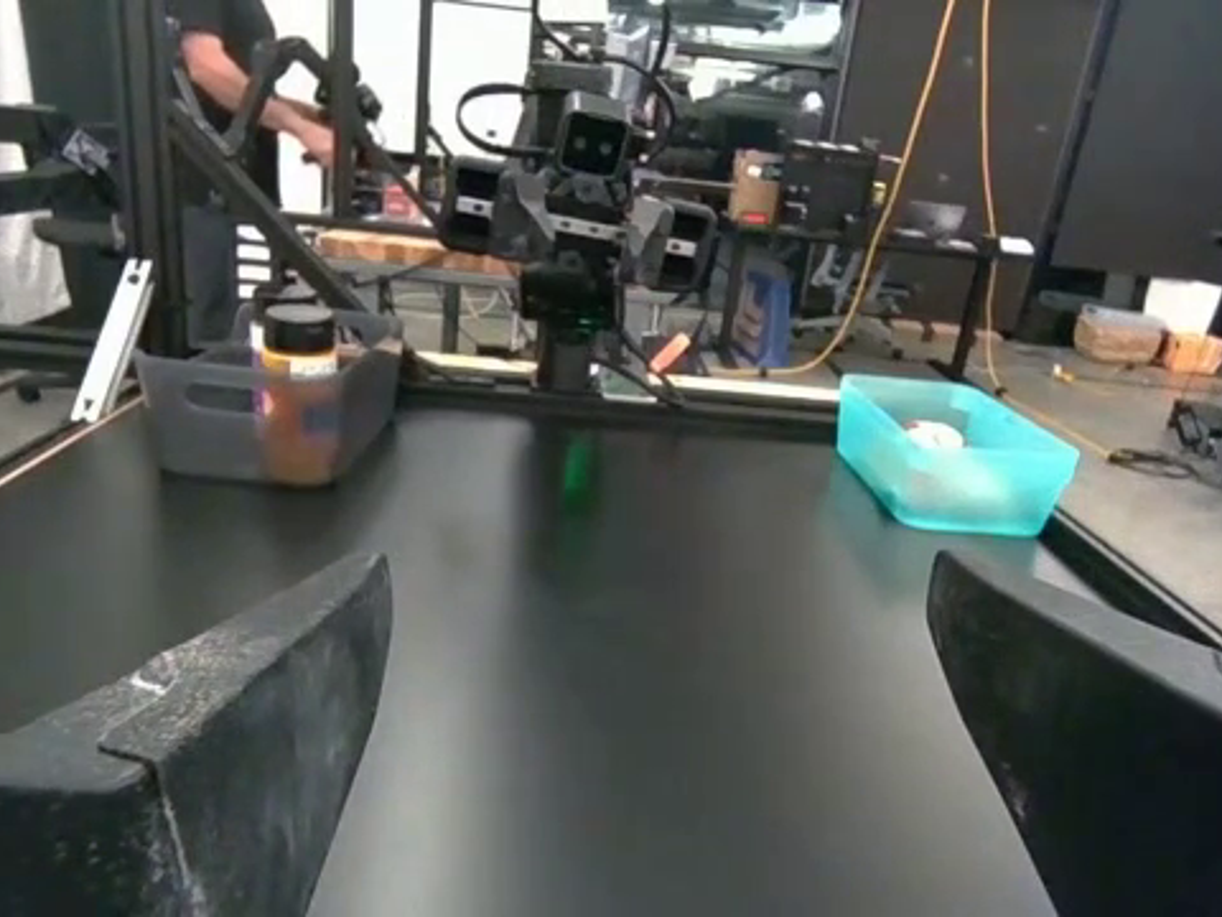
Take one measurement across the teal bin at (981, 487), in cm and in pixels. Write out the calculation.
True size ≈ 18.7 cm
Edges: (838, 446), (1076, 470)
Size in the image = √((1076 − 838)² + (470 − 446)²) = 239 px
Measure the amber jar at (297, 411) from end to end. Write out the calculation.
True size ≈ 11.8 cm
Edges: (297, 304), (297, 485)
Size in the image = 485 − 304 = 181 px
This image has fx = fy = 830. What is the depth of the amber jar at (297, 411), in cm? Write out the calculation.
Depth = focal length × true size / size in the image = 830 × 11.8 / 181 = 54.1 cm
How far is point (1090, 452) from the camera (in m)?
3.43
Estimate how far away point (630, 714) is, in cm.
37.0
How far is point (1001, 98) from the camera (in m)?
4.40
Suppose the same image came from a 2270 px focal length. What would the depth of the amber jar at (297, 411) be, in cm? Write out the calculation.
Depth = focal length × true size / size in the image = 2270 × 11.8 / 181 = 148.0 cm
